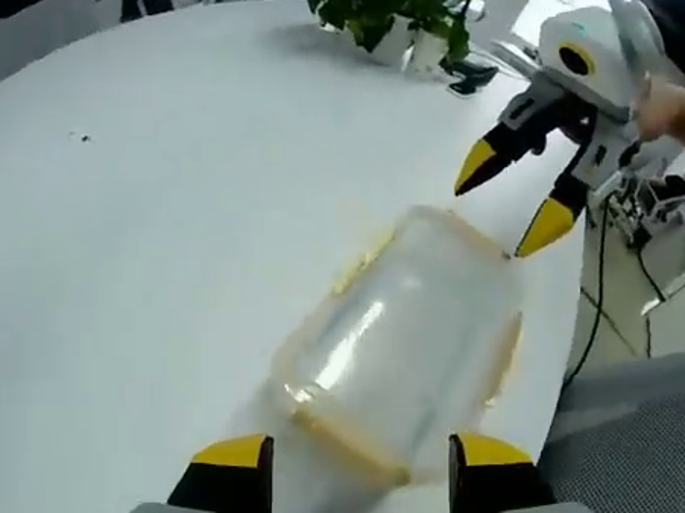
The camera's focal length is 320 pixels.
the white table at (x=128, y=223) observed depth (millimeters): 238
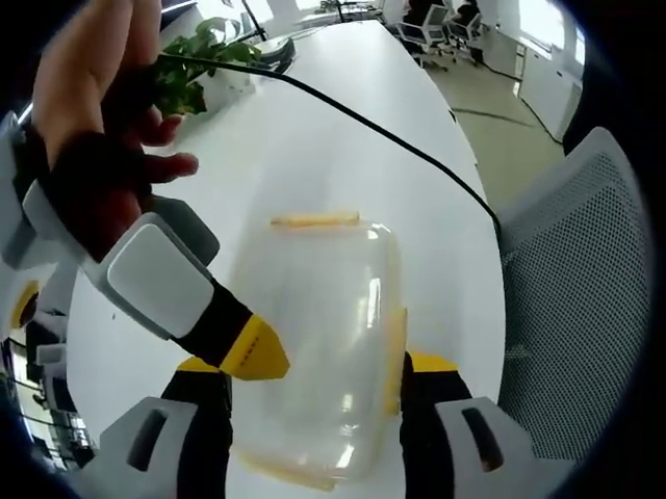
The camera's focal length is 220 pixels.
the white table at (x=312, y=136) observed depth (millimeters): 308
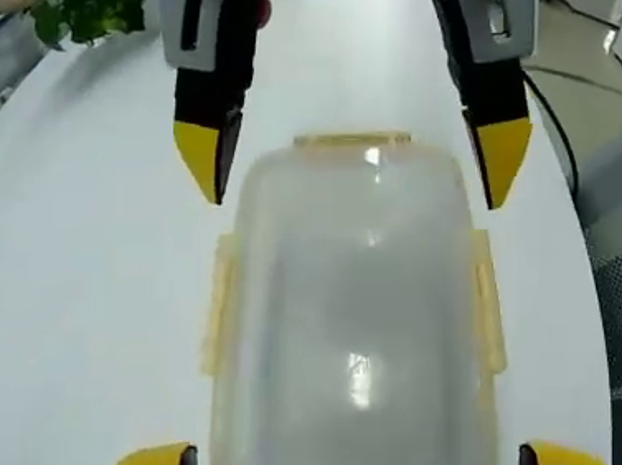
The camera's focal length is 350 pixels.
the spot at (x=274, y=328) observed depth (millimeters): 208
